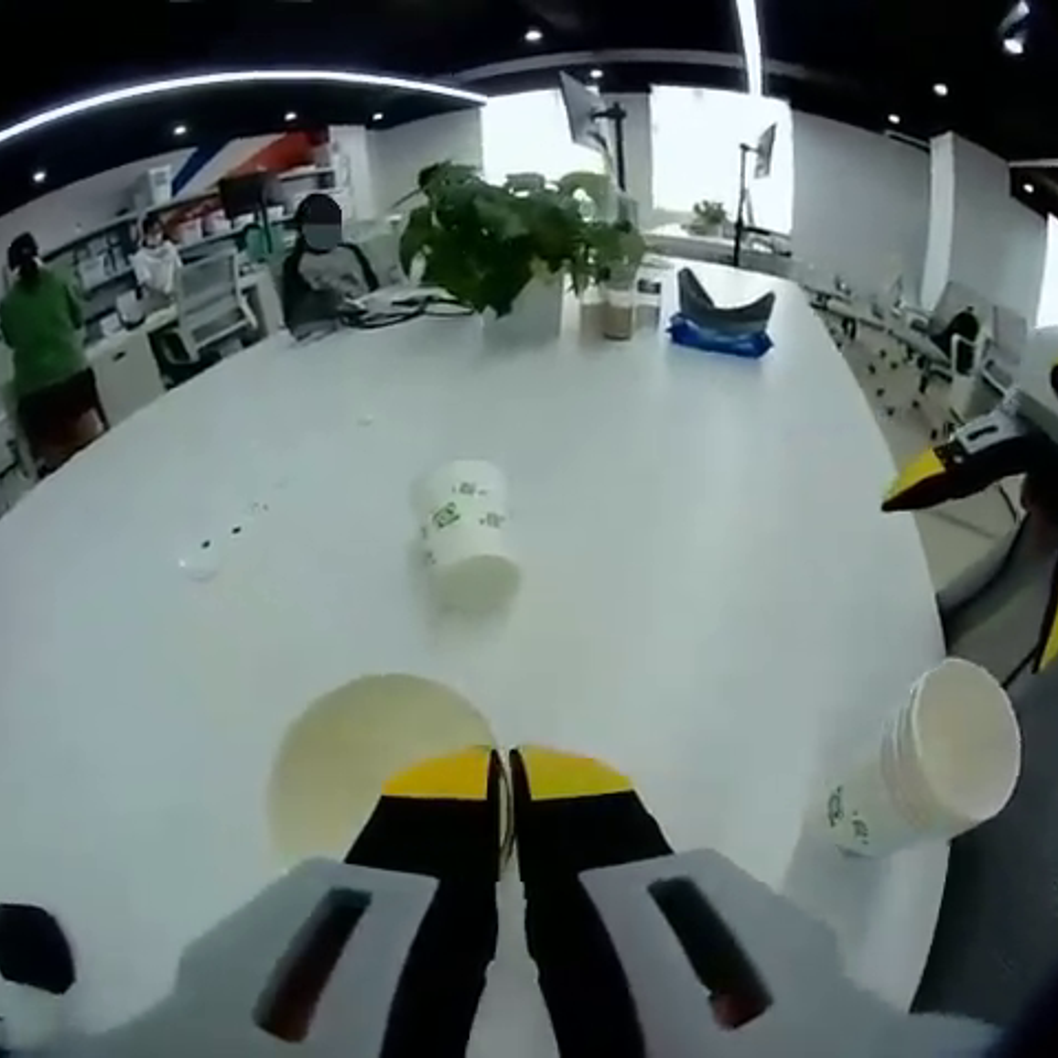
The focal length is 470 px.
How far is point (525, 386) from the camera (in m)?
0.566
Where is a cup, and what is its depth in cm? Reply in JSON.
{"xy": [459, 501], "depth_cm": 28.9}
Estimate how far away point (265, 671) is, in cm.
26.7
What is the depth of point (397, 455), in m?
0.457
